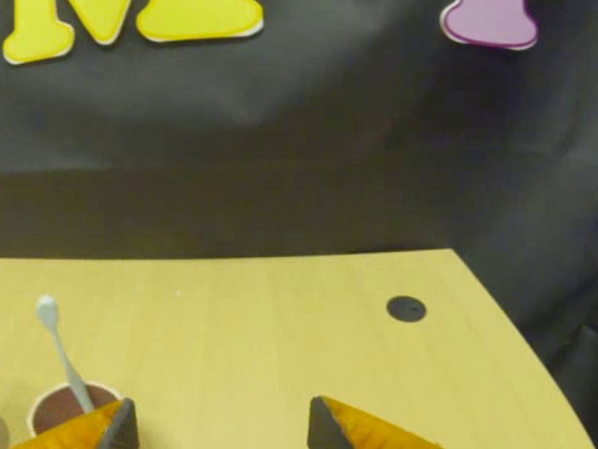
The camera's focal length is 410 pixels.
Operator: Camera-to-cup at (68, 406) range?
Robot: 24.0 cm
Operator: Camera-to-point at (377, 220) range?
Robot: 57.7 cm
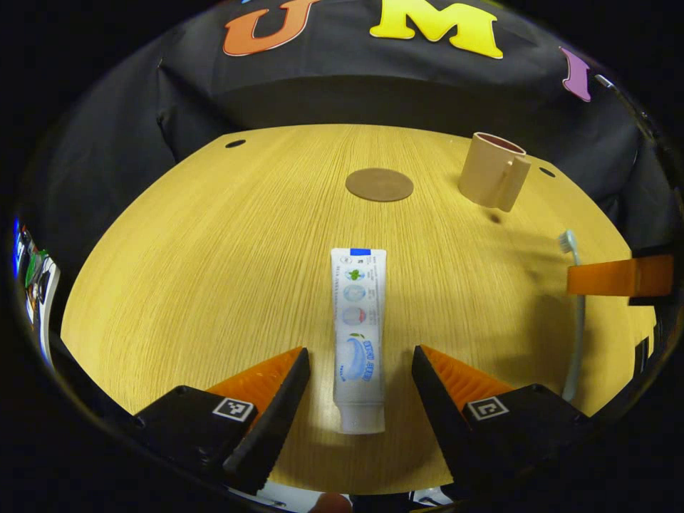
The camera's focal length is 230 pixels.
Operator: Camera-to-tabletop at (210, 249) range?
Robot: 21.5 cm
Operator: Camera-to-coaster at (378, 184) range?
Robot: 28.0 cm
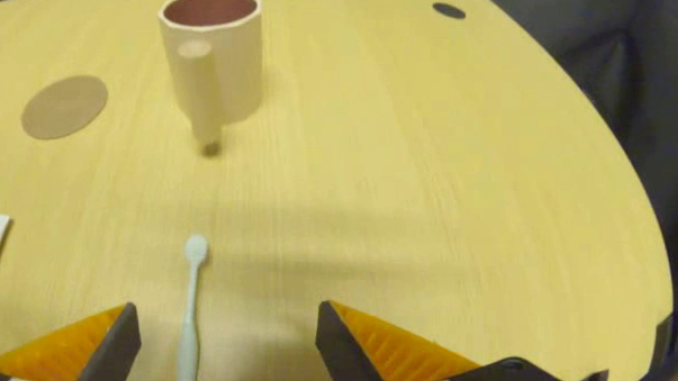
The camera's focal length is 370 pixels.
Operator: Camera-to-toothbrush at (187, 353) range?
Robot: 17.7 cm
Operator: Camera-to-point at (225, 177) range?
Robot: 25.6 cm
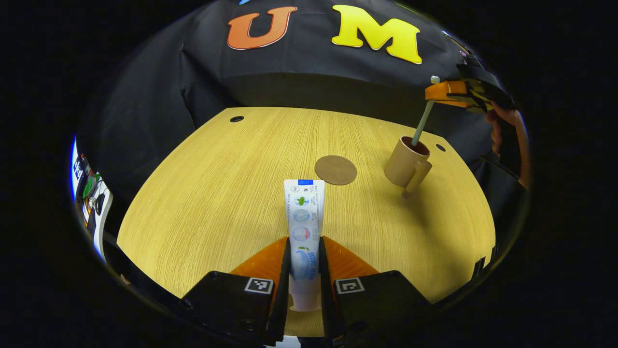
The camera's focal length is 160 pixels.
Operator: Camera-to-coaster at (335, 170) range?
Robot: 31.0 cm
Operator: Camera-to-cup at (404, 162) range?
Robot: 25.7 cm
